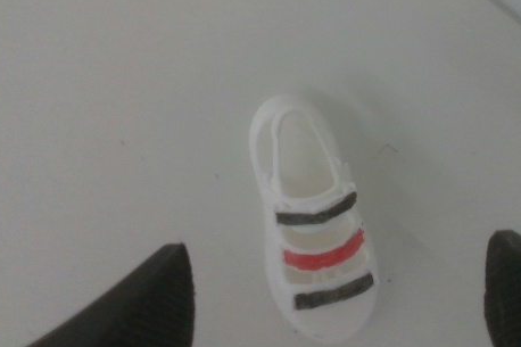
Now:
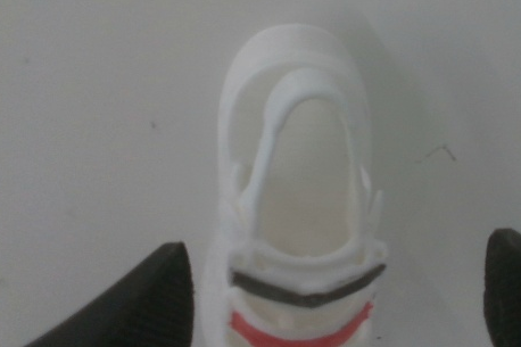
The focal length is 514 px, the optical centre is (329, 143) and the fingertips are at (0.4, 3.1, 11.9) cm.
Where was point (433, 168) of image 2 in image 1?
[386, 160]
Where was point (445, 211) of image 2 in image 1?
[402, 183]
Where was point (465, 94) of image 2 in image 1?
[388, 111]
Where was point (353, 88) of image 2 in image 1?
[316, 117]
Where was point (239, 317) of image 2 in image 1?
[288, 253]
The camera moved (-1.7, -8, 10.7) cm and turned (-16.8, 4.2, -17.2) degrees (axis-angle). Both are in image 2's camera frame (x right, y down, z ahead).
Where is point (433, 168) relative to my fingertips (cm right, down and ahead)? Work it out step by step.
Match in image 1: (386, 160)
Lens distortion: small
With the camera's turn undone = (386, 160) rotated by (16.8, -4.2, 17.2) degrees = (365, 20)
Shift in y = 20 - 168 = -148 px
Pixels from centre = 20 - 143 = -123 px
Depth = (focal length * move down - pixels from centre * move ahead) / shift = (514 * (-8) - (-123) * 10.7) / (-148) = (-4112 - (-1316.1)) / (-148) = -2795.9 / (-148) = 18.9 cm
Right of the camera = (x - centre x) * depth / focal length = (433 - 329) * 18.9 / 514 = 3.8 cm
Down from the camera = (y - centre y) * depth / focal length = (168 - 143) * 18.9 / 514 = 0.9 cm
From the fingertips = (right, down, depth) - fingertips = (3.8, 0.9, 18.9) - (0.4, 3.1, 11.9) = (3.4, -2.2, 7.0) cm
Between the fingers? no
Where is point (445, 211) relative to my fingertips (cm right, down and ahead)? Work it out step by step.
Match in image 1: (402, 183)
Lens distortion: small
With the camera's turn undone = (402, 183) rotated by (16.8, -4.2, 17.2) degrees = (373, 48)
Shift in y = 48 - 211 = -163 px
Pixels from centre = 48 - 143 = -95 px
Depth = (focal length * move down - pixels from centre * move ahead) / shift = (514 * (-8) - (-95) * 10.7) / (-163) = (-4112 - (-1016.5)) / (-163) = -3095.5 / (-163) = 19.0 cm
Right of the camera = (x - centre x) * depth / focal length = (445 - 329) * 19.0 / 514 = 4.3 cm
Down from the camera = (y - centre y) * depth / focal length = (211 - 143) * 19.0 / 514 = 2.5 cm
From the fingertips = (right, down, depth) - fingertips = (4.3, 2.5, 19.0) - (0.4, 3.1, 11.9) = (3.9, -0.6, 7.1) cm
Between the fingers? no
